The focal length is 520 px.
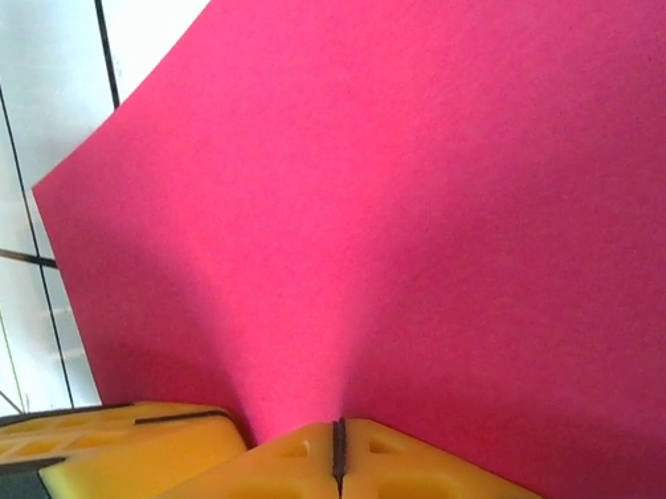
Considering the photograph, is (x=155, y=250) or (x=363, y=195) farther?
(x=155, y=250)

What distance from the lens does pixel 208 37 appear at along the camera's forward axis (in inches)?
3.89

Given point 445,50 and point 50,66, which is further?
point 50,66

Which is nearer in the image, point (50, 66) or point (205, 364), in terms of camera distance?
point (205, 364)

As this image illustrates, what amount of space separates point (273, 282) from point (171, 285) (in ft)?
0.136

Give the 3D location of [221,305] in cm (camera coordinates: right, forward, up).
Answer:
(-2.5, 11.6, -1.2)

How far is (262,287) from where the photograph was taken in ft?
0.341

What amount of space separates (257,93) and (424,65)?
0.035 m

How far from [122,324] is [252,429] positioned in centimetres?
6.3

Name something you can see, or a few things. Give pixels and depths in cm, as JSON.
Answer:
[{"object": "sheet", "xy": [462, 200], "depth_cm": 6.8}]

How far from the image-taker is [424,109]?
7.0 cm

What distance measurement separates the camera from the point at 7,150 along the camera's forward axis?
209 mm

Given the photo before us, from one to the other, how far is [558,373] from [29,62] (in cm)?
18.2

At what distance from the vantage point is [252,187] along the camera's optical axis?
0.099m

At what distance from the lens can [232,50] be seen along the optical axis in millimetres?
95

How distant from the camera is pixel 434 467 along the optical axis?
7.1cm

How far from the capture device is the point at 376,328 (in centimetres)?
8.4

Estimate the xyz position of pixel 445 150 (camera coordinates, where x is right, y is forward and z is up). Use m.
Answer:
(0.015, 0.069, 0.013)
